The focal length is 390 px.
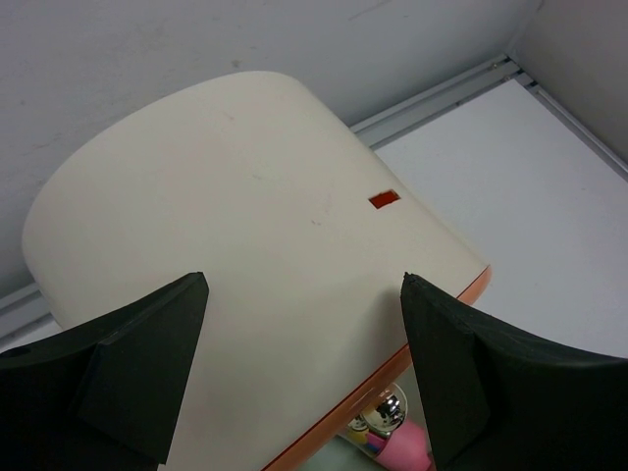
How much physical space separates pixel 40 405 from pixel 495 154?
1.814 ft

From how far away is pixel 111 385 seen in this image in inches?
3.28

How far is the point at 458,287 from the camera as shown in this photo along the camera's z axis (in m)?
0.17

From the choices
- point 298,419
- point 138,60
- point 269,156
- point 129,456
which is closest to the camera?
point 129,456

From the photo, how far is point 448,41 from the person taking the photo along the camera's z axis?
52.2 cm

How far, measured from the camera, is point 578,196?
19.67 inches

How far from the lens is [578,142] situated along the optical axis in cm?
54.0

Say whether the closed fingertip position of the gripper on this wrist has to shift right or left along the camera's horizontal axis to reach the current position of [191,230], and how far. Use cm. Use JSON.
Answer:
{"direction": "left", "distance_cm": 5.0}

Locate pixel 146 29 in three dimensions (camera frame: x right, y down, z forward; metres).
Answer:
(-0.127, -0.154, 0.284)

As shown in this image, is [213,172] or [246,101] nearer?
[213,172]

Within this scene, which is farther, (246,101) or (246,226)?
(246,101)

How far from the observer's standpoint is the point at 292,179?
7.49 inches

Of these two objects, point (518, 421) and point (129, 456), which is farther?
point (129, 456)

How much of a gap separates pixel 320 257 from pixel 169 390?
8.1 cm

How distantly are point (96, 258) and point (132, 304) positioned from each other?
0.08 m

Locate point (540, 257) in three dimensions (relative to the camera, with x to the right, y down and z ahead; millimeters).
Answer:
(266, 26, 456)

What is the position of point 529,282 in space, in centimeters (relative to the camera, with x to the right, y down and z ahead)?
(24.5, 5.3, 44.1)

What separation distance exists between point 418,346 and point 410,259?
59 mm

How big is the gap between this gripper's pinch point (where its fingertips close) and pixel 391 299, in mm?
43

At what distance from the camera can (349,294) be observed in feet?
0.54

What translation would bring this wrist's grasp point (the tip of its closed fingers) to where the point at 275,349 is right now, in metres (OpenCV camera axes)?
(-0.010, 0.027, 0.004)

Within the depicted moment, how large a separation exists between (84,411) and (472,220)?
0.46 meters

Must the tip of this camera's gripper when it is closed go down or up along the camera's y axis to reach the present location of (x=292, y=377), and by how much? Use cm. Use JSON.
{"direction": "down", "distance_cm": 3.6}

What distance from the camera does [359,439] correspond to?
307 millimetres

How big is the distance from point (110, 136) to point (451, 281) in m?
0.18

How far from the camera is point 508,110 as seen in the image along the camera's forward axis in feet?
1.82

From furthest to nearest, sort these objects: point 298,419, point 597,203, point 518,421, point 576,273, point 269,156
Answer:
1. point 597,203
2. point 576,273
3. point 269,156
4. point 298,419
5. point 518,421
